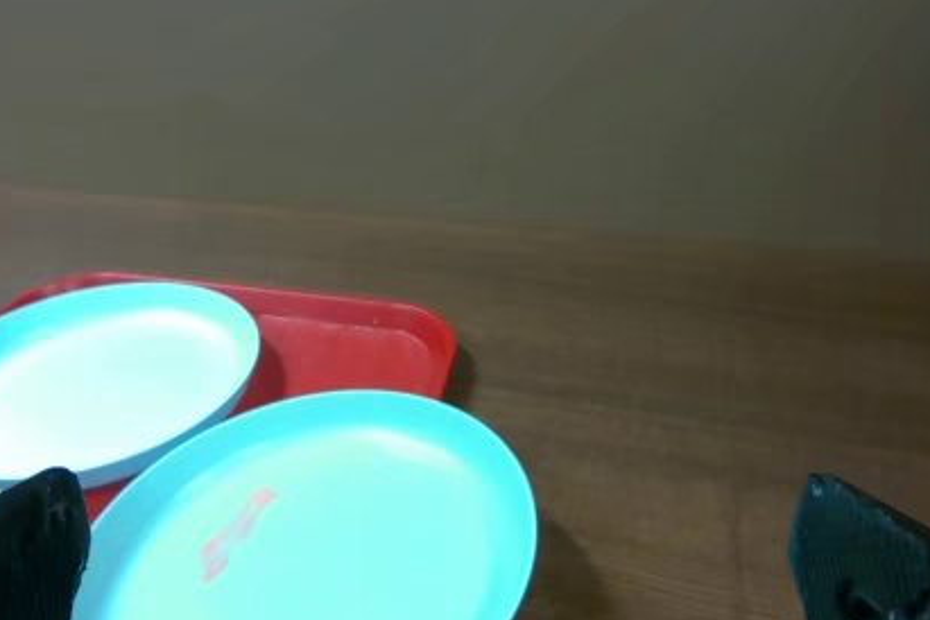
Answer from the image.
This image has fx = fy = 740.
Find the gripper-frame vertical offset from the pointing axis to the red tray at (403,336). 18.1 cm down
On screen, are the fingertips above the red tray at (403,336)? No
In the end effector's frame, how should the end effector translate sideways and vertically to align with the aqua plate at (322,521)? 5.2 cm left, 17.5 cm down
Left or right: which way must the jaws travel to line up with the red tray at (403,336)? Left
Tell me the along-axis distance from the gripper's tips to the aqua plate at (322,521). 16.8 cm
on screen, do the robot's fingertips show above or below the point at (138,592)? Above
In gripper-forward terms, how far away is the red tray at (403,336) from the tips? 32.9 cm
